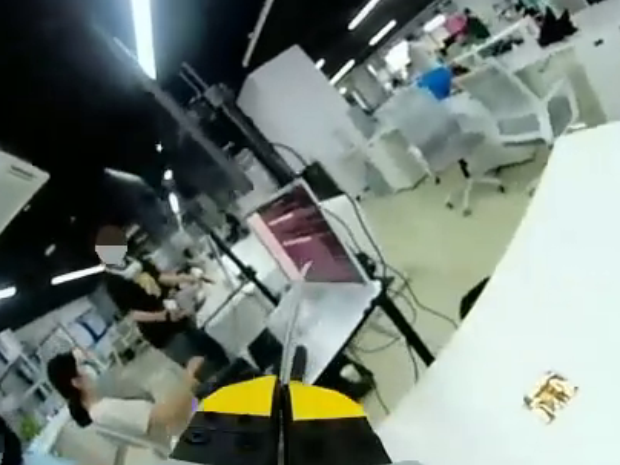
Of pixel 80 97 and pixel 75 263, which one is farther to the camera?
pixel 75 263

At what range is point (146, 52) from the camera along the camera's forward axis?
1.84 metres

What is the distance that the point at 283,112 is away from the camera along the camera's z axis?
4.29 metres

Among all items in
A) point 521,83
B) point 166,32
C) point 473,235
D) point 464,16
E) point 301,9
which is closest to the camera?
point 521,83

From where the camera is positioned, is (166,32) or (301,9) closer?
(166,32)

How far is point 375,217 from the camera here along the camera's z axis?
357.6cm

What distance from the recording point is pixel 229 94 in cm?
64.4

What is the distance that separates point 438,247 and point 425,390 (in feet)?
6.16

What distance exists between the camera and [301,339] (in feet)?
2.00

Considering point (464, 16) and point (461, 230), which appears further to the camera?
point (464, 16)

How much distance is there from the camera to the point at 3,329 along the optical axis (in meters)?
3.08

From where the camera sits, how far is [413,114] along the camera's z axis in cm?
249.1

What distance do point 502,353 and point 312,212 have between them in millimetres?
404

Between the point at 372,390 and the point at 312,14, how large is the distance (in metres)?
4.55

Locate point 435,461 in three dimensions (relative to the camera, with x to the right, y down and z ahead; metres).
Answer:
(0.182, 0.310, 0.341)

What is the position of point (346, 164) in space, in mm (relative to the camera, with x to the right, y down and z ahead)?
(506, -924, 4395)

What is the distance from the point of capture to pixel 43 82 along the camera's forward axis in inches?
60.48

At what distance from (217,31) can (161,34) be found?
2.504 feet

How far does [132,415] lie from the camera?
0.97 m

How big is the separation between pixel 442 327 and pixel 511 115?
3.992 ft

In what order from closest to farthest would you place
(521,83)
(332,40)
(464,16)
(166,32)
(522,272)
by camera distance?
(522,272) → (521,83) → (166,32) → (464,16) → (332,40)

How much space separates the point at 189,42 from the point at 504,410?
3510 mm

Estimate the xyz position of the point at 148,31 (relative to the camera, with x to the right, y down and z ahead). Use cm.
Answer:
(-102.9, -134.3, 164.6)
